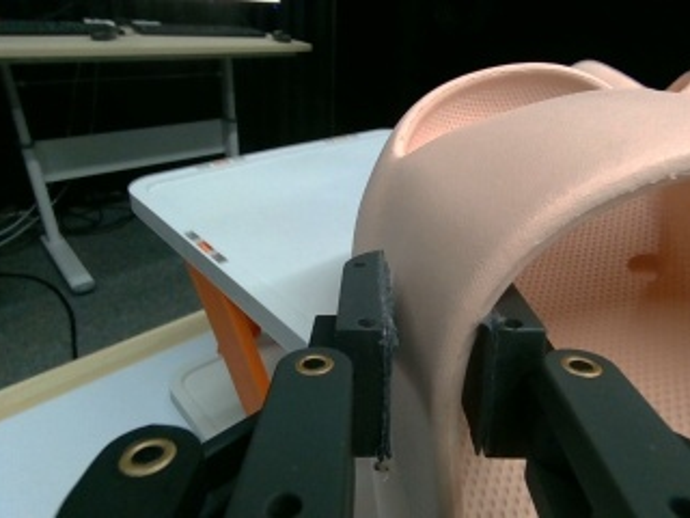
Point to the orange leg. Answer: (227, 324)
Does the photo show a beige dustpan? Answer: No.
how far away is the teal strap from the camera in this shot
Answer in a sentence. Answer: I can't see the teal strap here.
